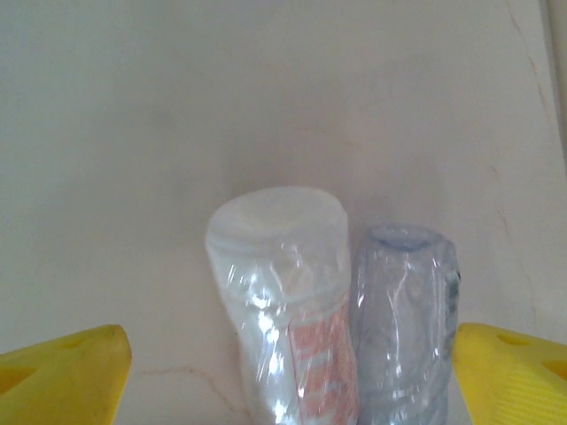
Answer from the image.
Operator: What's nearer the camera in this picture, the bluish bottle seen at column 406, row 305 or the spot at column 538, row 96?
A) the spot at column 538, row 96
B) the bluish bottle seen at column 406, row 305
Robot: B
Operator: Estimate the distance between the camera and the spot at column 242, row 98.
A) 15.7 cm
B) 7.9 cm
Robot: A
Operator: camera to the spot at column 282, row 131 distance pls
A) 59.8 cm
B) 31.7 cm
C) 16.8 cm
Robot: C
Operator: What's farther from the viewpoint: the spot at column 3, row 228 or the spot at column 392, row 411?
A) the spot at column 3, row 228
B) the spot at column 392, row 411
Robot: B
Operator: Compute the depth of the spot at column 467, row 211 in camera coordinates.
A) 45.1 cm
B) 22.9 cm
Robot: B
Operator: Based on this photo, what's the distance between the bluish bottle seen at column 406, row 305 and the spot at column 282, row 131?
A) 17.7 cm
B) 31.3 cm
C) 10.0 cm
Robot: C
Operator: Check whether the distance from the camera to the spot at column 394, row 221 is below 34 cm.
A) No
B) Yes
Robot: B
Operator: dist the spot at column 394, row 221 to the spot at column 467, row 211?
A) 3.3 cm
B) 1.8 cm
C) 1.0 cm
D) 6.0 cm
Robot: D
